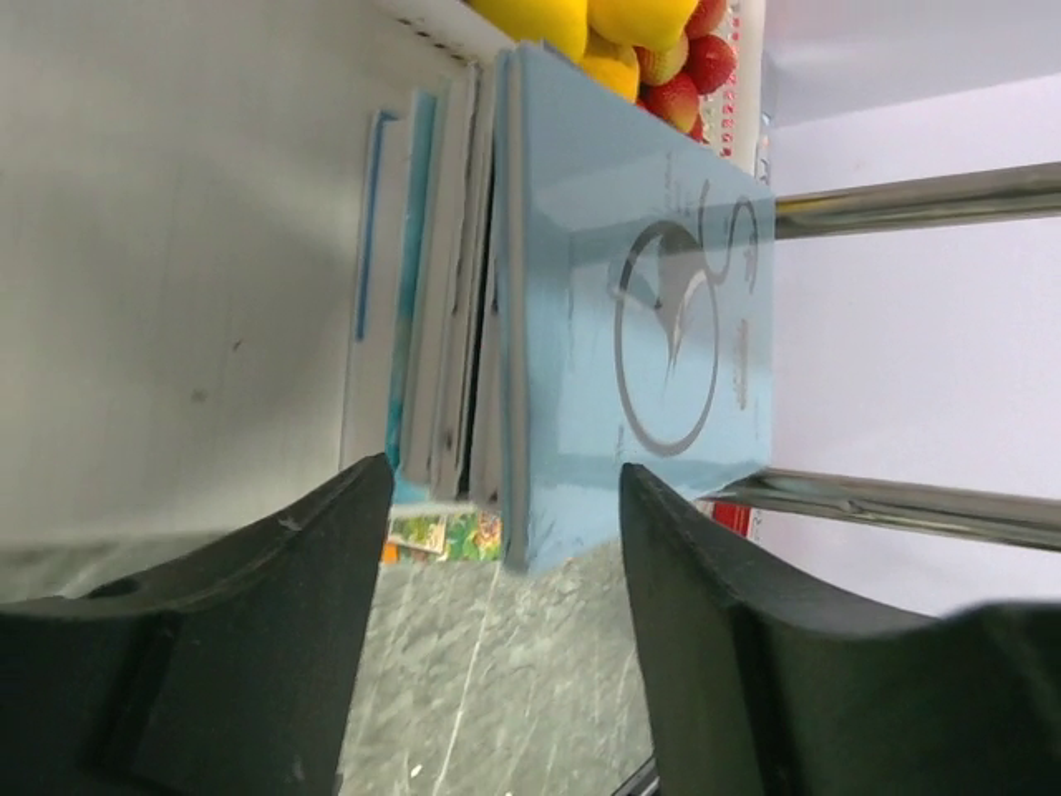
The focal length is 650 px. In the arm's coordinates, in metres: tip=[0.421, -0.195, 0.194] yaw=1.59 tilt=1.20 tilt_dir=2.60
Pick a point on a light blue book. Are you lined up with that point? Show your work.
Light blue book: pixel (647, 282)
Spot straight below the gripper: (243, 457)
Error right in the image ≈ 0.096 m
Error up in the image ≈ 0.064 m
Image right, in the arm's axes = (cos(yaw), sin(yaw)) = (cos(1.59), sin(1.59)) = (-0.019, 1.000)
Image up, in the arm's axes = (-sin(yaw), cos(yaw)) = (-1.000, -0.019)
Move = error right * image right + error up * image up = 0.096 * (-0.019, 1.000) + 0.064 * (-1.000, -0.019) = (-0.066, 0.095) m
Goal = tip + move = (0.421, -0.195) + (-0.066, 0.095) = (0.355, -0.100) m
Distance to move = sqrt((-0.066)^2 + 0.095^2) = 0.116 m
Lined up (within 0.02 m)? 0.116 >= 0.02, so no
